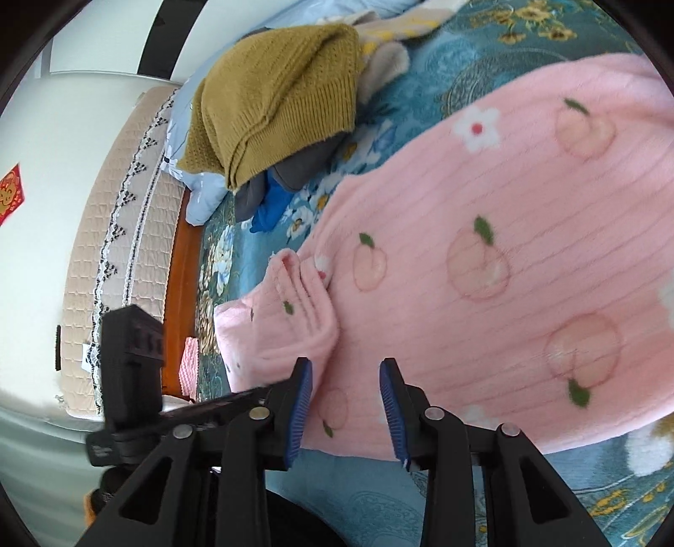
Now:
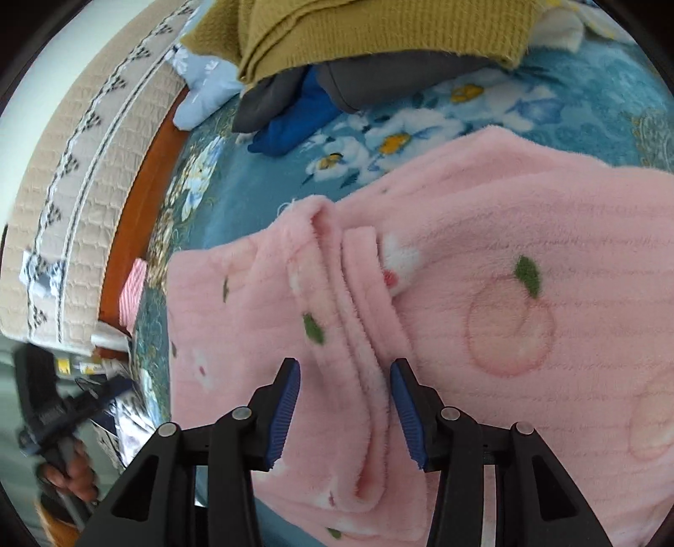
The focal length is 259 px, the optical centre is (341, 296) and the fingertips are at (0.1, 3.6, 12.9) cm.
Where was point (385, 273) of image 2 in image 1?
[318, 272]
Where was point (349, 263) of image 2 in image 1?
[302, 274]
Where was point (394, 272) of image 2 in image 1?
[321, 270]
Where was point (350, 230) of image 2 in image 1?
[303, 261]
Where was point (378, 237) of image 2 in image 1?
[313, 258]
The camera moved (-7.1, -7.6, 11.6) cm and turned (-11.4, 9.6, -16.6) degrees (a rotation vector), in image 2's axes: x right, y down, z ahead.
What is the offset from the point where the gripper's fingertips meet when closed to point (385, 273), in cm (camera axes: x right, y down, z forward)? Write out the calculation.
Match in image 1: (318, 272)
Lens distortion: small
With the camera's turn undone = (318, 272) rotated by (11.4, -9.6, 16.6) degrees = (288, 205)
Shift in x = 288 − 385 = -97 px
Pixels from centre = 288 − 341 = -53 px
Depth = (focal length × move right − pixels from centre × move ahead) ÷ shift = (259 × (-7.1) − (-53) × 11.6) ÷ (-97) = (-1838.9 − (-614.8)) ÷ (-97) = -1224.1 ÷ (-97) = 12.6 cm
Right of the camera = (x − centre x) × depth ÷ focal length = (385 − 341) × 12.6 ÷ 259 = 2.1 cm
Down from the camera = (y − centre y) × depth ÷ focal length = (273 − 296) × 12.6 ÷ 259 = -1.1 cm
From the fingertips = (right, down, depth) − fingertips = (2.1, -1.1, 12.6) − (0.1, 3.6, 12.9) = (2.0, -4.7, -0.3) cm
Between the fingers? no
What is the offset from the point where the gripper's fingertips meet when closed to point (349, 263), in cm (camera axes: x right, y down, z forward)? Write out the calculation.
Match in image 1: (302, 274)
Lens distortion: small
With the camera's turn undone = (302, 274) rotated by (11.4, -9.6, 16.6) degrees = (270, 201)
Shift in x = 270 − 349 = -79 px
Pixels from centre = 270 − 341 = -71 px
Depth = (focal length × move right − pixels from centre × move ahead) ÷ shift = (259 × (-7.1) − (-71) × 11.6) ÷ (-79) = (-1838.9 − (-823.6)) ÷ (-79) = -1015.3 ÷ (-79) = 12.9 cm
Right of the camera = (x − centre x) × depth ÷ focal length = (349 − 341) × 12.9 ÷ 259 = 0.4 cm
Down from the camera = (y − centre y) × depth ÷ focal length = (263 − 296) × 12.9 ÷ 259 = -1.6 cm
From the fingertips = (right, down, depth) − fingertips = (0.4, -1.6, 12.9) − (0.1, 3.6, 12.9) = (0.3, -5.2, 0.0) cm
Between the fingers? no
